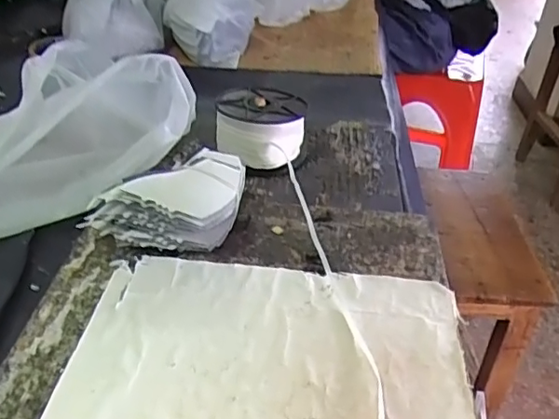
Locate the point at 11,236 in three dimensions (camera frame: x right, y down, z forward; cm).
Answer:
(-22.5, 2.2, 48.0)

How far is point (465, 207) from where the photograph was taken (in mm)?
966

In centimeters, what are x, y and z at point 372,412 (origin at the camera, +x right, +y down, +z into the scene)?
(5.6, 12.2, 34.3)

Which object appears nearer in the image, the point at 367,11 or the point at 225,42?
the point at 225,42

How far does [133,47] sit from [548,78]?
5.600 ft

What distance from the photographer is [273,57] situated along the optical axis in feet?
2.925

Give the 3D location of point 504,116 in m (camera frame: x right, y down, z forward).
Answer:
(0.966, -0.398, 2.452)

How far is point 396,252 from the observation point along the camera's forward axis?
473 mm

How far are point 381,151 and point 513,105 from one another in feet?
7.172

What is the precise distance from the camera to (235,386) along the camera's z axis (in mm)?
357

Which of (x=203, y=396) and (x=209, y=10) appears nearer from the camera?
(x=203, y=396)

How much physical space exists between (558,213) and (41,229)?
1760 millimetres

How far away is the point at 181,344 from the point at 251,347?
0.047 meters

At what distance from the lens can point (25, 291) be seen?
44.2 cm

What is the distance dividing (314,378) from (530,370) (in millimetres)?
1157

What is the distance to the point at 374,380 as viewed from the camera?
36.3 cm

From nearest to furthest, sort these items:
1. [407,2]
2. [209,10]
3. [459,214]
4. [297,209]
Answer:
[297,209], [209,10], [459,214], [407,2]

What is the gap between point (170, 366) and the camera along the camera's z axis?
367mm

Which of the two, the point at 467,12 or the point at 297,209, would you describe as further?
the point at 467,12

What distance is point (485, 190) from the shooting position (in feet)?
3.355

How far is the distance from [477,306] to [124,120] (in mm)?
537

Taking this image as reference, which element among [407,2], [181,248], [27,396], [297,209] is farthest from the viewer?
[407,2]

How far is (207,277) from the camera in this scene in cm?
44.0
